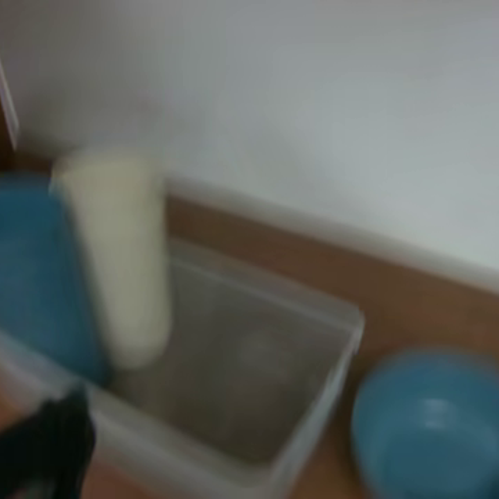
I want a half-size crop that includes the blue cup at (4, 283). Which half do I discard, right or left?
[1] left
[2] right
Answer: 2
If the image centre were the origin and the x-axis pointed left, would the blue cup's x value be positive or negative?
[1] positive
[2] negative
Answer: 1
